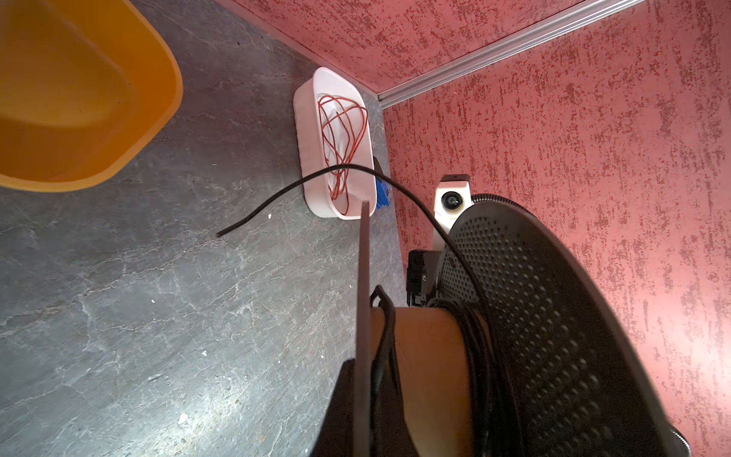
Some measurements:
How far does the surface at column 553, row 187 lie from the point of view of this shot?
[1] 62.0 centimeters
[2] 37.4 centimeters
1
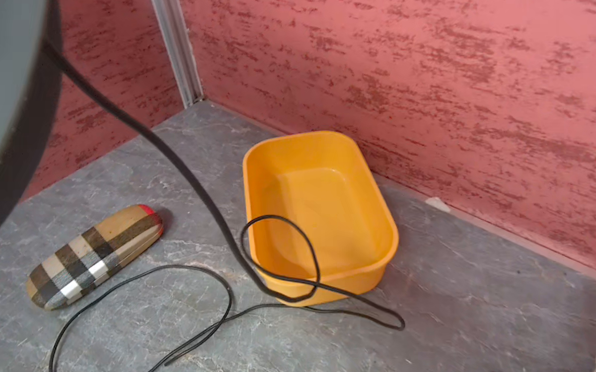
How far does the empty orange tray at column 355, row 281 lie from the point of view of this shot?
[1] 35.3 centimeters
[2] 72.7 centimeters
1
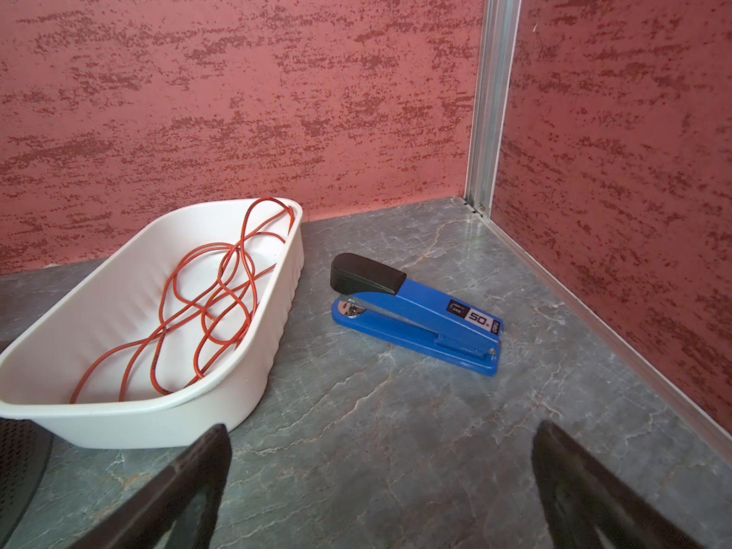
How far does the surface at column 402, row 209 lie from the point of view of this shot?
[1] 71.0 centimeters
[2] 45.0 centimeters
2
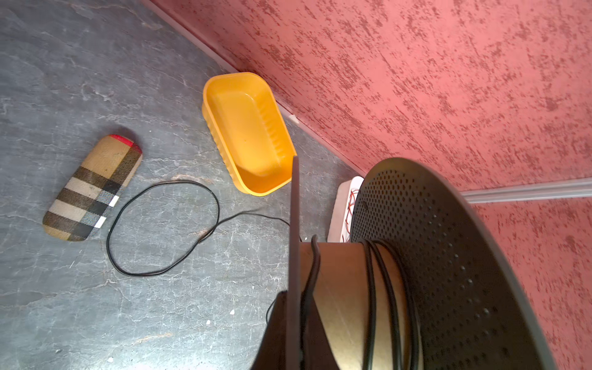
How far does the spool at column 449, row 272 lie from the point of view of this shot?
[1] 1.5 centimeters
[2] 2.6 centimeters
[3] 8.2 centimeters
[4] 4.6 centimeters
3
